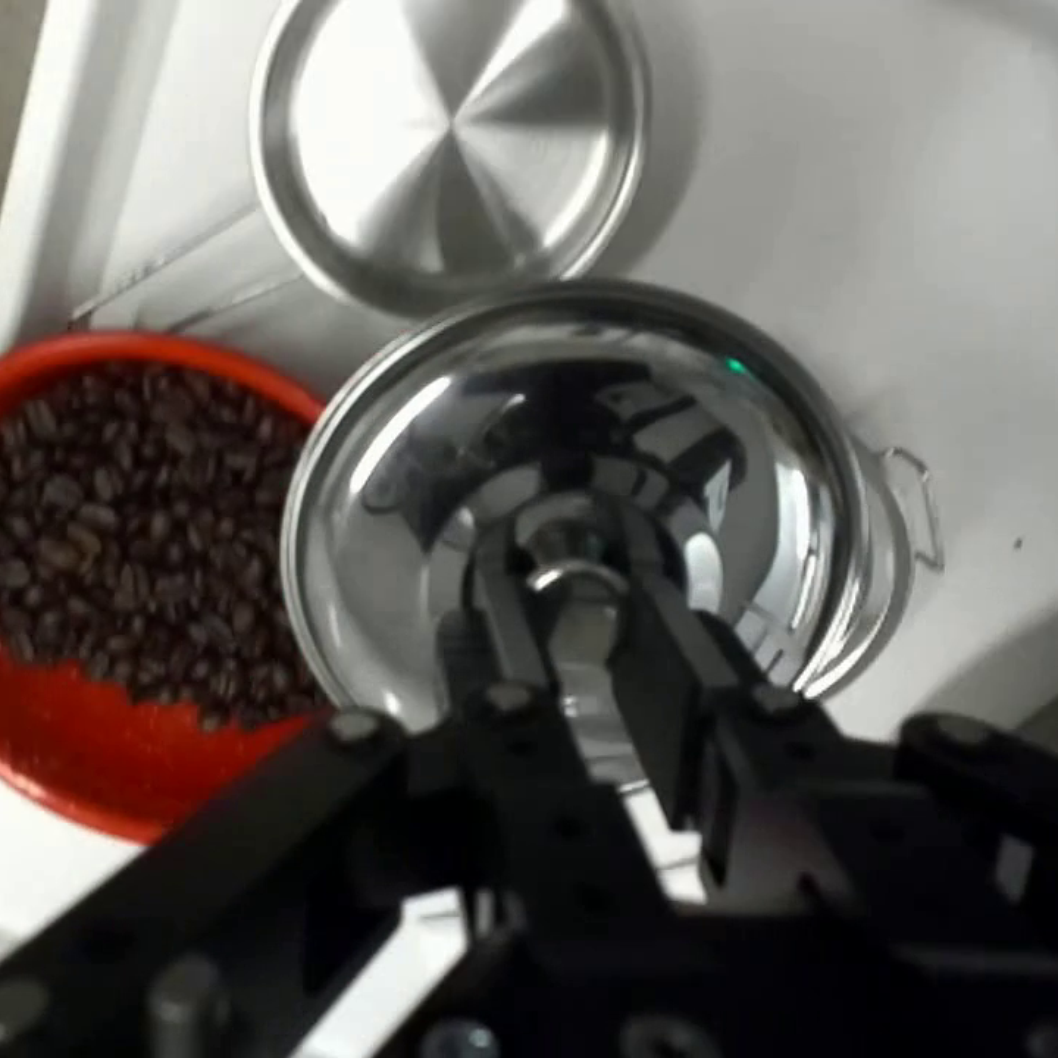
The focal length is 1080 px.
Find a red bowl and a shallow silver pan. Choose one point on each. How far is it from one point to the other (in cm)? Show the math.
Red bowl: pixel (72, 742), depth: about 34.8 cm
Shallow silver pan: pixel (454, 140), depth: about 27.0 cm
Offset in the image plane: about 20.4 cm
Depth offset = 34.8 - 27.0 = 7.8 cm
Total distance = sqrt(offset in the image plane^2 + depth offset^2) = sqrt(20.4^2 + 7.8^2) = 21.8 cm
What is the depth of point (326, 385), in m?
0.316
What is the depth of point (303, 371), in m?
0.315
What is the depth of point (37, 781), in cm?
33.4
